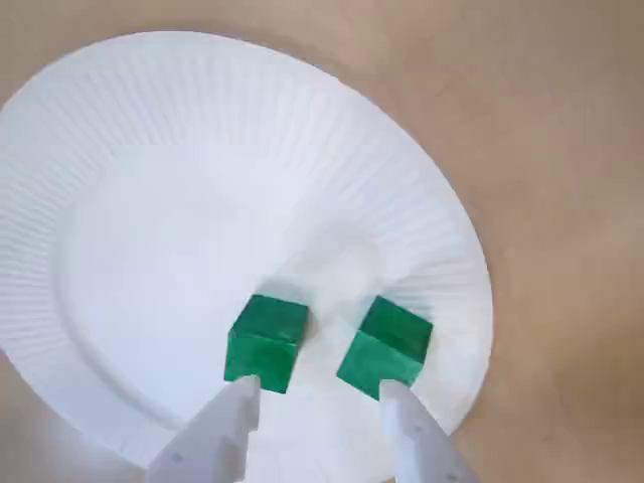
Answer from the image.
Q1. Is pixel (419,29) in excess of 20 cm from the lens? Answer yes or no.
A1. no

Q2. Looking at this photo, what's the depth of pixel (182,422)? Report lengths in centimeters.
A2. 16.3

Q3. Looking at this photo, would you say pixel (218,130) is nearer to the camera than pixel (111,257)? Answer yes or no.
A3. yes

